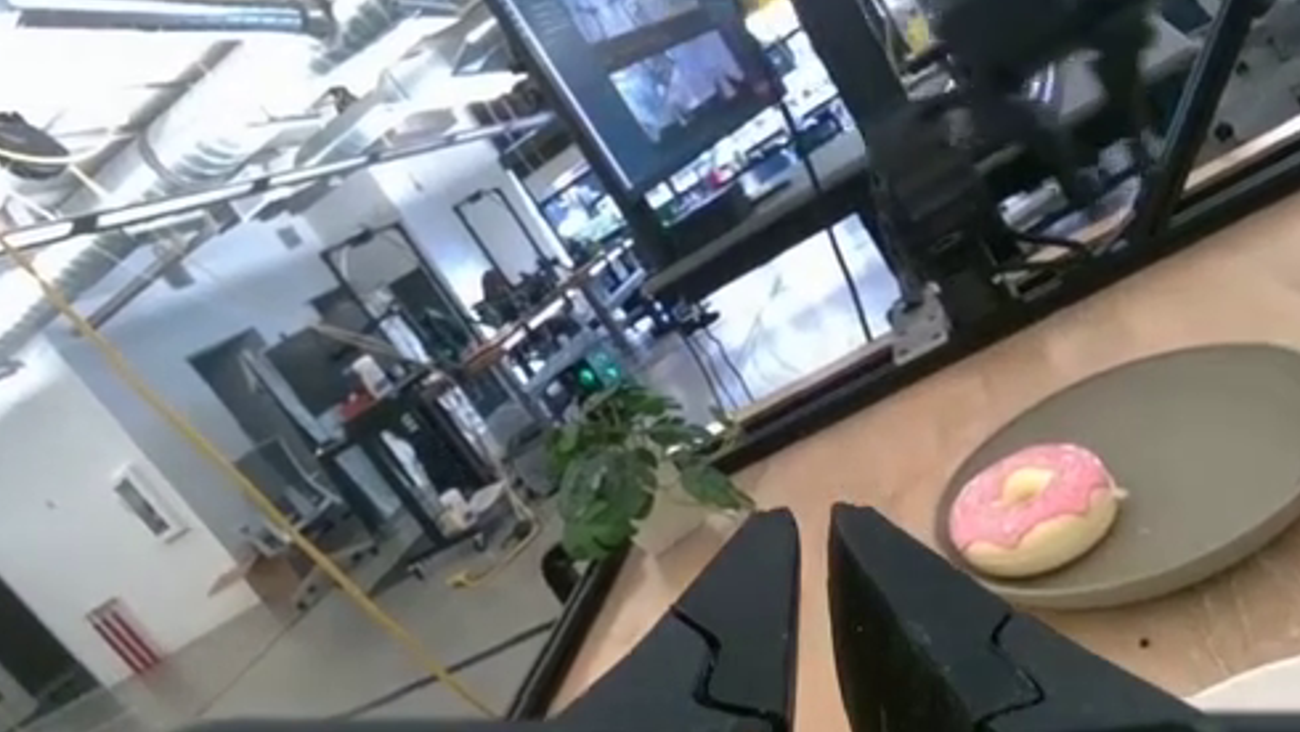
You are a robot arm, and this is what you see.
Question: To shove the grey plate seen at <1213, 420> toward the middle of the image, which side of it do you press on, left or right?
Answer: right

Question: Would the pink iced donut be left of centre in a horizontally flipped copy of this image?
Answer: yes

